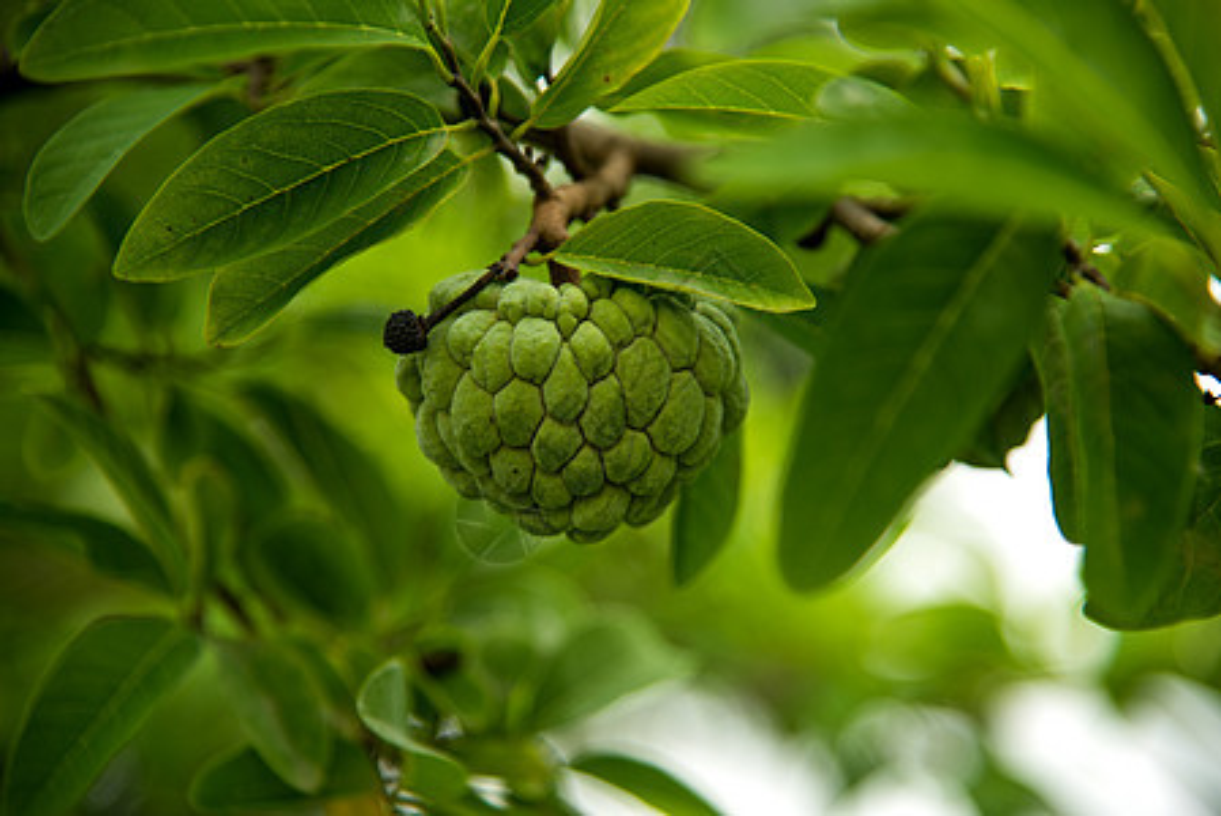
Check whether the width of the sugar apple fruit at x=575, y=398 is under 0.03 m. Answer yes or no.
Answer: No.
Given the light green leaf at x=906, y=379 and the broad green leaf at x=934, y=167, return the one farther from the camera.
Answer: light green leaf
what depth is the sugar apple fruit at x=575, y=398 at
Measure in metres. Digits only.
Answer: 0.386
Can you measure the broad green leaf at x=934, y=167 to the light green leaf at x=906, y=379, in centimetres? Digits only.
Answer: 6.9
